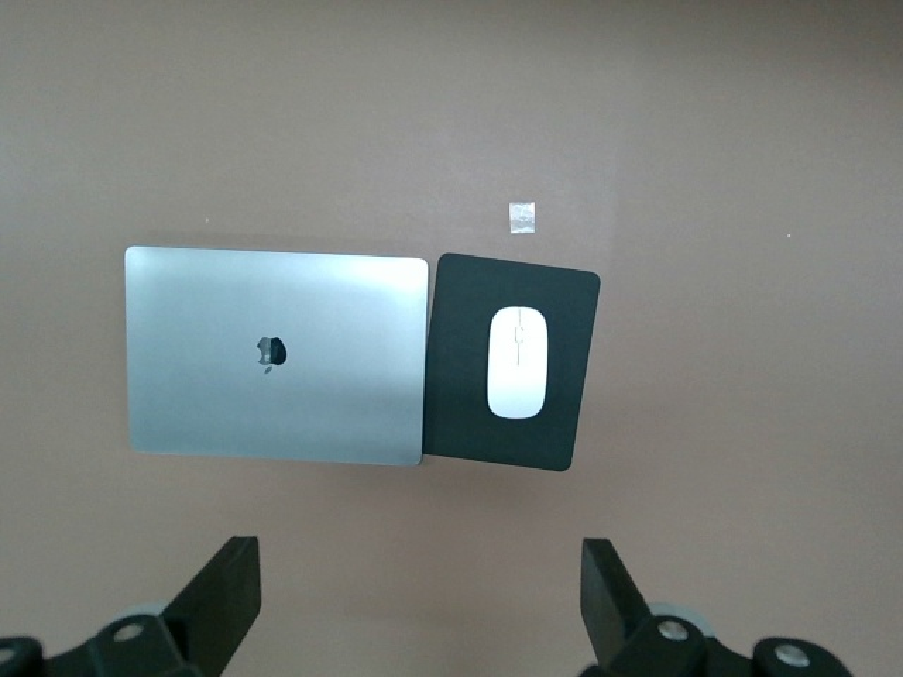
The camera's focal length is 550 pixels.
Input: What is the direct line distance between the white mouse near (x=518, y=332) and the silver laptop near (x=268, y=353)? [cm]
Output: Somewhere around 25.0 centimetres.
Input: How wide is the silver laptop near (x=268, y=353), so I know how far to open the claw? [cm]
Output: Probably around 20.9 centimetres.
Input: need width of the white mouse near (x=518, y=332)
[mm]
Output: Around 58 millimetres across.
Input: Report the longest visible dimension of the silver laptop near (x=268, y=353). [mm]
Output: 301 millimetres or so.
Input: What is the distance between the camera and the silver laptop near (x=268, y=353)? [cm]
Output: I'd estimate 54.6 centimetres.
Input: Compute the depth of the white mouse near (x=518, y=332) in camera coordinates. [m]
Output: Close to 0.547 metres.
